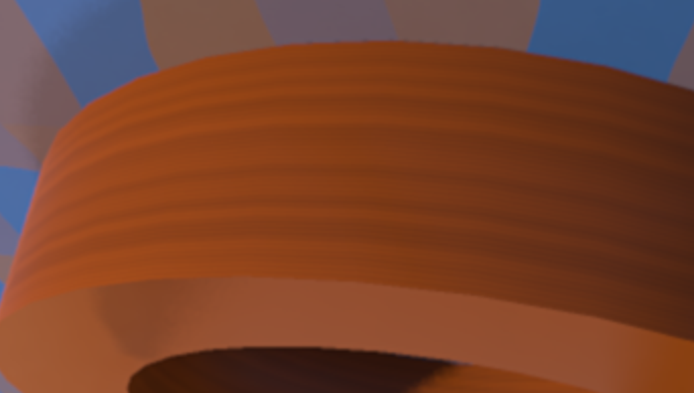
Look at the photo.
What's the camera depth reading for the point at column 402, row 347?
Around 9.7 cm
Give me the range from the camera to the point at column 421, row 122.
Around 9.1 cm
What's the distance to the point at column 159, row 53 from the camera position?
Around 10.2 cm
How far away does the point at column 441, row 53 sit from the point where this was shot?
Around 9.4 cm
How far into the scene is the point at column 126, row 217, counting from the camera?
Around 9.7 cm
Can you estimate how far the point at column 441, row 53 is from the point at column 159, row 53?
Around 2.9 cm
